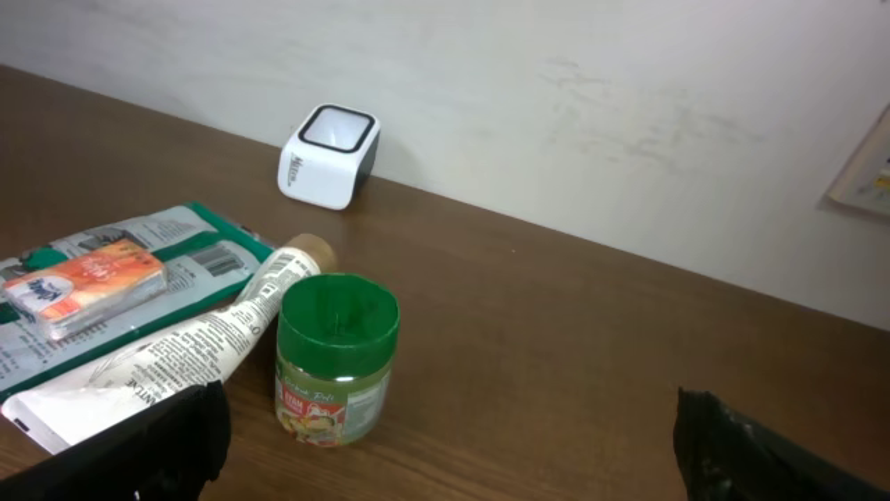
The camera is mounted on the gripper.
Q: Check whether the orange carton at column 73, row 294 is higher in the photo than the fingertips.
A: Yes.
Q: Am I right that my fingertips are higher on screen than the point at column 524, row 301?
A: No.
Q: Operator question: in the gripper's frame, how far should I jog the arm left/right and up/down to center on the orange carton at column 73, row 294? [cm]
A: The gripper should go 23.0 cm to the left and 7.0 cm down.
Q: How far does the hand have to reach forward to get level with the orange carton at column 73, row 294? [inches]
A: Roughly 6.6 in ahead of the tips.
